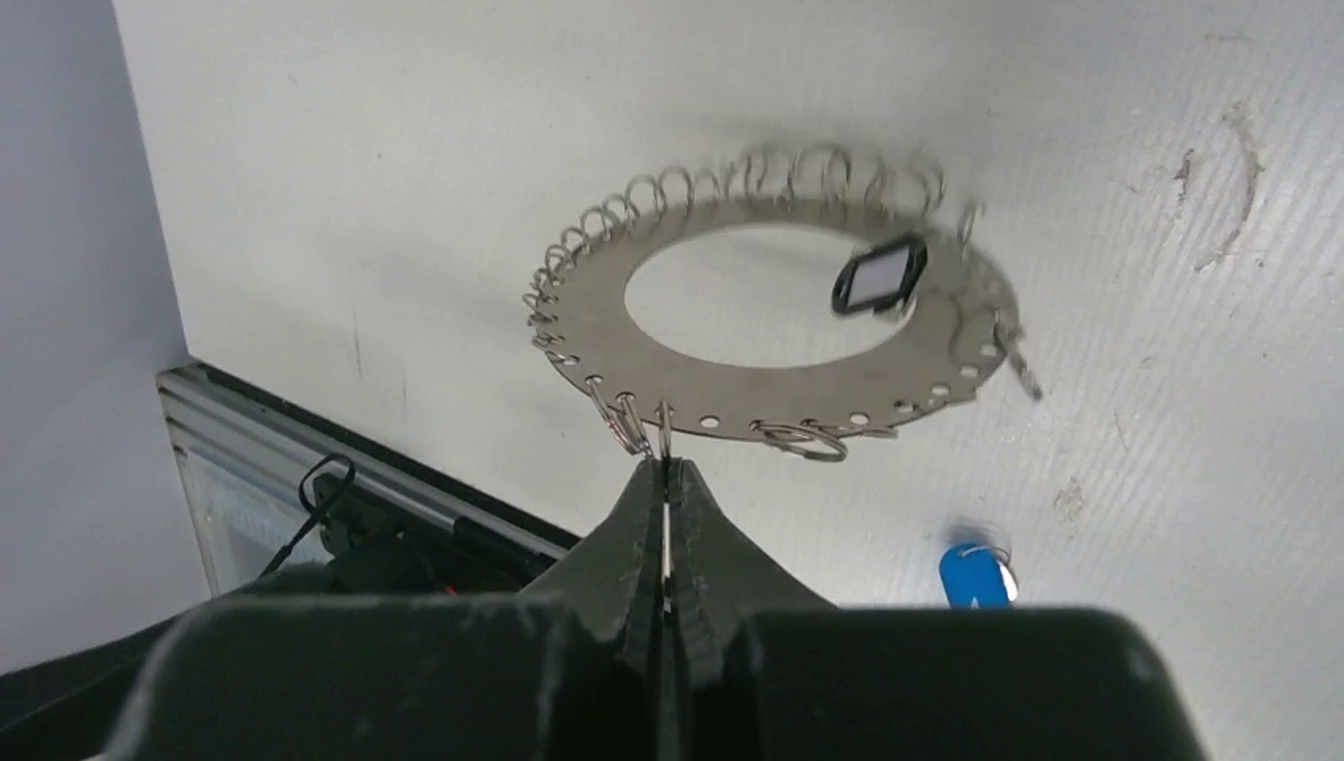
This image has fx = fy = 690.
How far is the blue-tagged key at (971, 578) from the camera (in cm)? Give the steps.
Physical size ≈ 2.3 cm
Opposite edges: (945, 586), (1003, 570)
Apparent size = √((1003 − 945)² + (586 − 570)²) = 60 px
Distance from the camera = focal length × physical size / apparent size = 690 × 2.3 / 60 = 26.4 cm
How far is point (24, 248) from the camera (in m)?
0.472
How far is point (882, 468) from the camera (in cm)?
28.4
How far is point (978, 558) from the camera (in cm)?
27.0
